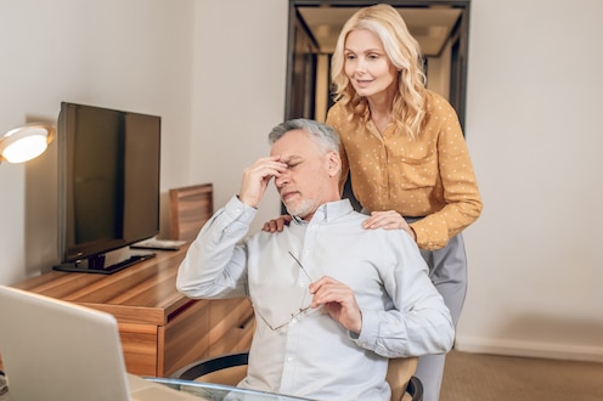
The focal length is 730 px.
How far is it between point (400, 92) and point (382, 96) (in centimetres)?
7

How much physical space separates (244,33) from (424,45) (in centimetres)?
267

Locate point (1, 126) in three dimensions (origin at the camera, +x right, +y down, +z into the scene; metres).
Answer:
(-0.96, -0.23, 2.29)

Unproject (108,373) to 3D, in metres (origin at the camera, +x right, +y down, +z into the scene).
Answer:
(-0.27, 0.24, 1.02)

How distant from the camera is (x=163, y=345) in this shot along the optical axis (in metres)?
2.18

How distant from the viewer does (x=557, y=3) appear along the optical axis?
448 cm

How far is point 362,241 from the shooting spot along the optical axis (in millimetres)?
1788

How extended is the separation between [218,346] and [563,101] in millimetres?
2764

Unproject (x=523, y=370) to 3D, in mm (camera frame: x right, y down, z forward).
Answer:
(1265, 968, 4240)

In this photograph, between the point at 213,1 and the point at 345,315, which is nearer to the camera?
the point at 345,315

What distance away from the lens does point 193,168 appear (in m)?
4.77

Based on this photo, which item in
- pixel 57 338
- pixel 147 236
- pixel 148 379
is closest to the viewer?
pixel 57 338

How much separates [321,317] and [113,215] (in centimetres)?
136

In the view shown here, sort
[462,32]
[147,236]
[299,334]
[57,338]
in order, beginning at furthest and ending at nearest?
1. [462,32]
2. [147,236]
3. [299,334]
4. [57,338]

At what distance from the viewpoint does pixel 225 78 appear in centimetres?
472

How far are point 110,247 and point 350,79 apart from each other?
1215 mm

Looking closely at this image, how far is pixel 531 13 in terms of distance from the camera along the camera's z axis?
4501 mm

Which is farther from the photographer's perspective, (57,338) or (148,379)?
(148,379)

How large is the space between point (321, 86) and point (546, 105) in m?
2.74

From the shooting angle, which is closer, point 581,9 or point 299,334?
point 299,334

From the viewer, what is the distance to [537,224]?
4564mm

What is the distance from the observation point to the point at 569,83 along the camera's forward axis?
4.50 metres

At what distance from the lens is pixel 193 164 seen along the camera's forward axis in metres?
4.77
